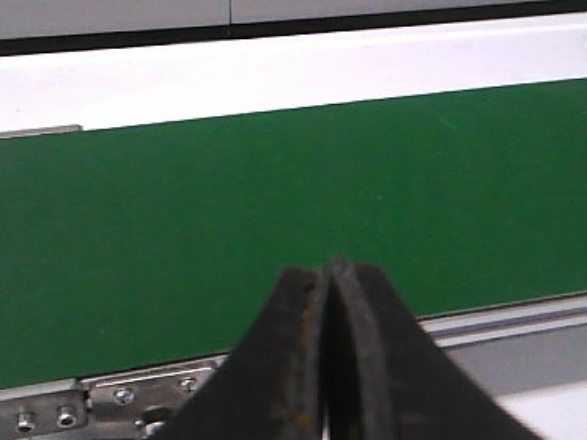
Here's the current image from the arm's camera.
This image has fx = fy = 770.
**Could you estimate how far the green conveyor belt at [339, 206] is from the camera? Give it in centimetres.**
37.5cm

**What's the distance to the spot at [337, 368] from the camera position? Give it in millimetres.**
113mm

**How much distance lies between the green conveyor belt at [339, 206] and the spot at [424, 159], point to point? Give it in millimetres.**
58mm

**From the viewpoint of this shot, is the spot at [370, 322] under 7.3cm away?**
no

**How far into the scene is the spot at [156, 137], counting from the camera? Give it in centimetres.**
40.6cm

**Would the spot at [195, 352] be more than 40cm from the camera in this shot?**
no

